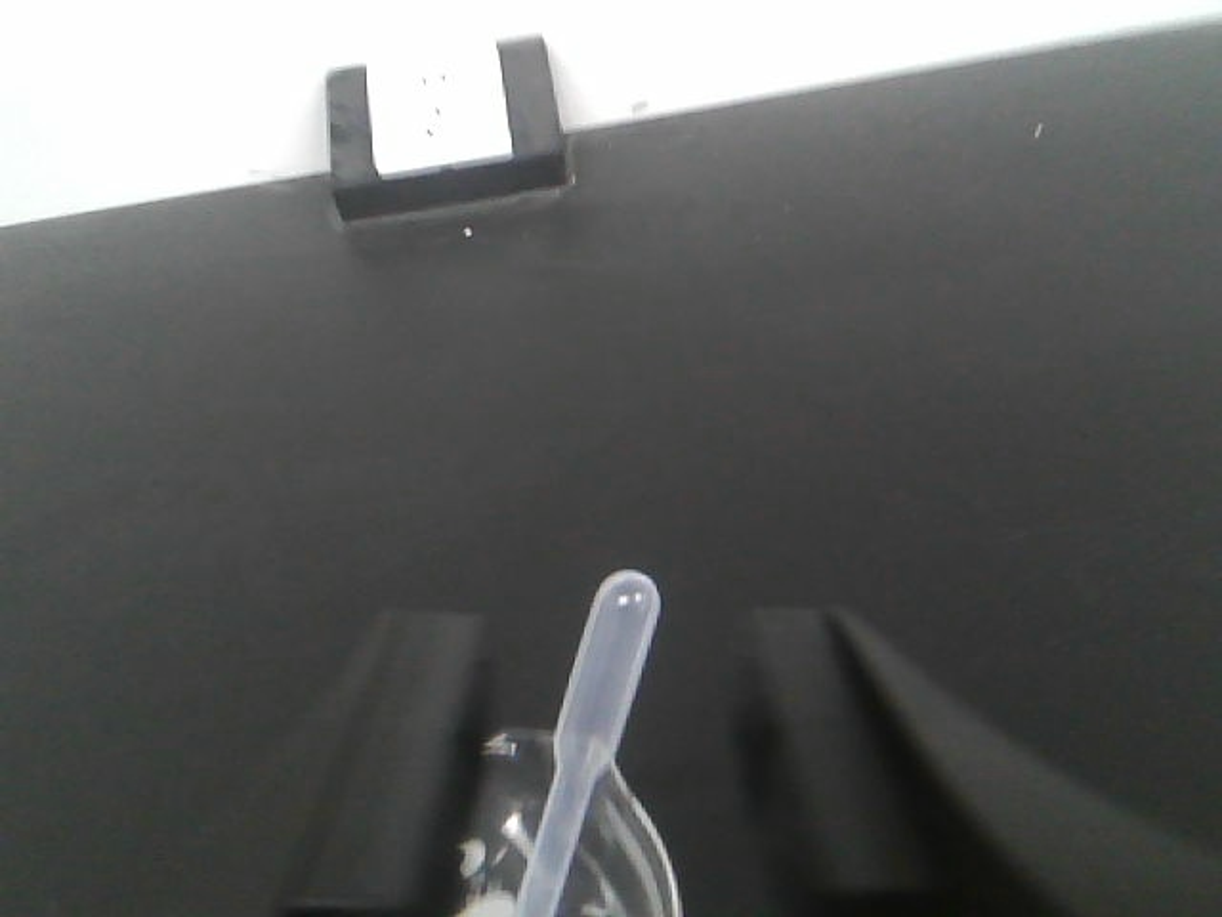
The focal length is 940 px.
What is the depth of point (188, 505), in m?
0.400
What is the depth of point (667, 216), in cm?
53.6
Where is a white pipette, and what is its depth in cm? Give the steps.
Pixel: (613, 650)
Endpoints: (553, 737), (614, 755)
Size in pixels = sqrt((614 - 553)^2 + (755 - 737)^2) = 64 px
True size ≈ 1.2 cm
Distance from the camera = focal length * true size / size in pixels = 940 * 1.2 / 64 = 17.6 cm
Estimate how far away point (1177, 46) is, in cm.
61.1
